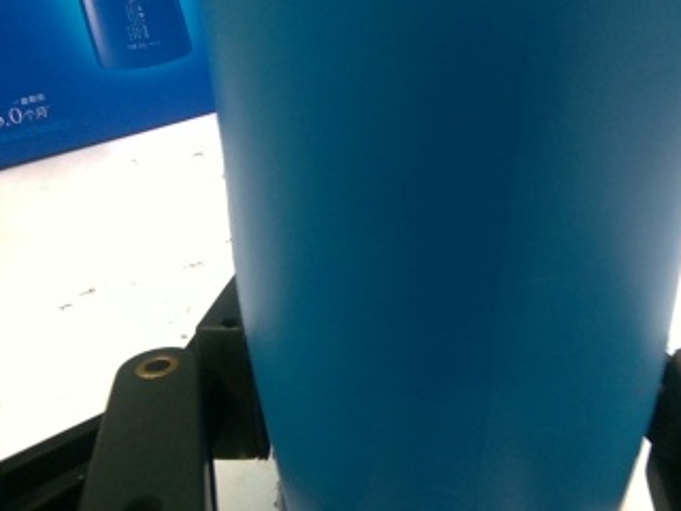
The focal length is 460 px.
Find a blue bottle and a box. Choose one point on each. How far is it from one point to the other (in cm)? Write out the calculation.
Blue bottle: pixel (137, 26), depth ≈ 34.7 cm
Box: pixel (56, 75), depth ≈ 32.8 cm
Offset across the image ≈ 6.6 cm
Depth offset = 34.7 - 32.8 = 1.9 cm
Distance = sqrt(offset across the image^2 + depth offset^2) = sqrt(6.6^2 + 1.9^2) = 6.9 cm
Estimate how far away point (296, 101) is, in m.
0.046
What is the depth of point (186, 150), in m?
0.344
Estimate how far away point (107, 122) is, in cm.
36.2
